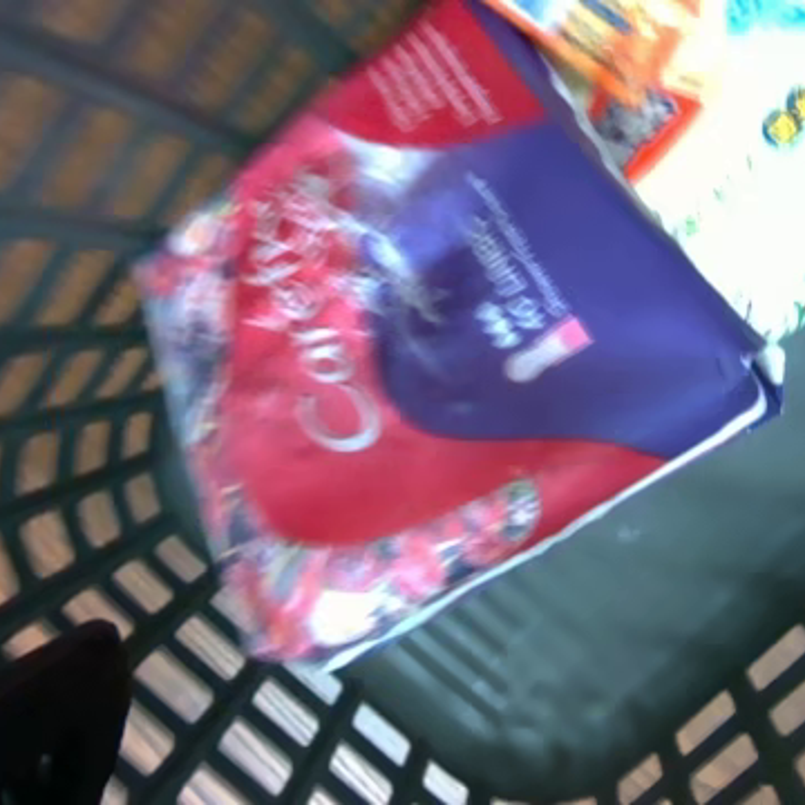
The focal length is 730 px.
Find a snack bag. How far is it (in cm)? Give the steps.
Pixel: (455, 354)
Opposite edges: (185, 451), (626, 195)
Span in the image = sqrt((626 - 185)**2 + (451 - 195)**2) = 510 px
Physical span ~ 11.5 cm
Depth = focal length * physical span / span in the image = 730 * 11.5 / 510 = 16.5 cm
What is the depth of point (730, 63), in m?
0.233
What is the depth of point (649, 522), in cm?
27.9
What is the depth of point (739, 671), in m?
0.277
